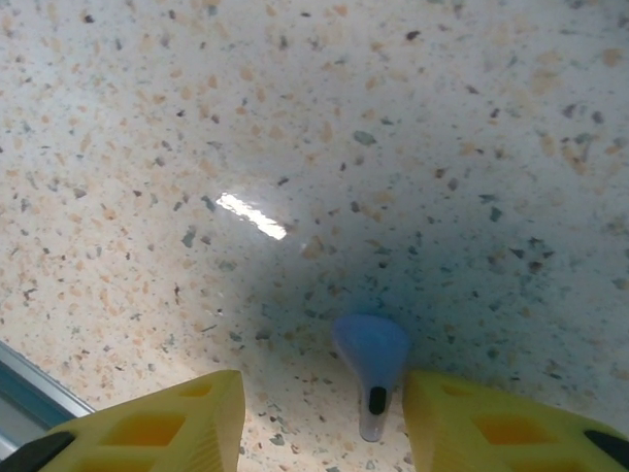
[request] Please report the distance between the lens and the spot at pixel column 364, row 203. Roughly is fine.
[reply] Approximately 8 cm.
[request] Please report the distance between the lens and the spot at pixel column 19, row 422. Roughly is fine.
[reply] Approximately 13 cm.
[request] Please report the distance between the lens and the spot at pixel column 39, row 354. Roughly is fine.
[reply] Approximately 12 cm.
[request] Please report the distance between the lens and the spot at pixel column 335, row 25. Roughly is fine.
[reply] Approximately 8 cm.
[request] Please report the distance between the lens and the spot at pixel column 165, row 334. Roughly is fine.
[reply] Approximately 11 cm.
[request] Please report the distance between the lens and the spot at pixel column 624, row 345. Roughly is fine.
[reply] Approximately 8 cm.
